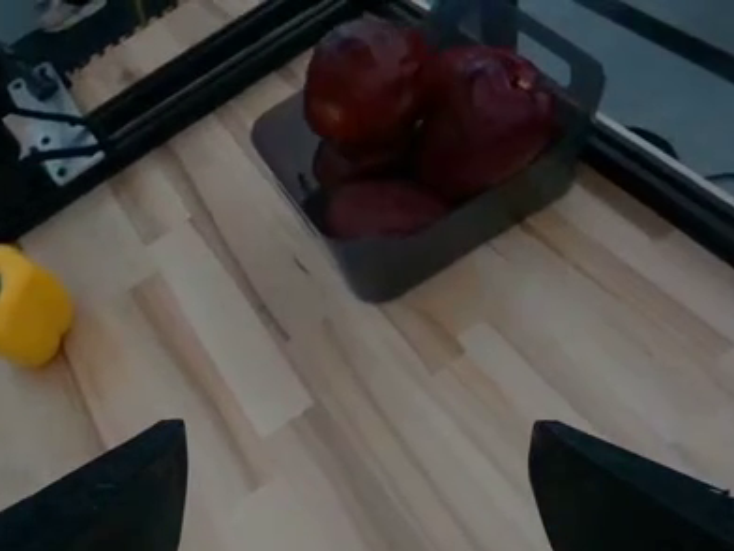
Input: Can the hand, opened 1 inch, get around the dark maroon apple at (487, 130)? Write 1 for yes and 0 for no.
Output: 0
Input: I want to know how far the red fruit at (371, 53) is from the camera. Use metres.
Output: 0.348 metres.
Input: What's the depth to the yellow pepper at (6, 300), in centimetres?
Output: It's about 41.2 centimetres away.
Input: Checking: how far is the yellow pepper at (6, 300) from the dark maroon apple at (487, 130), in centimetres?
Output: Straight line: 32.6 centimetres.
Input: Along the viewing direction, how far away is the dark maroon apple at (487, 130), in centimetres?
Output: Maybe 33.8 centimetres.
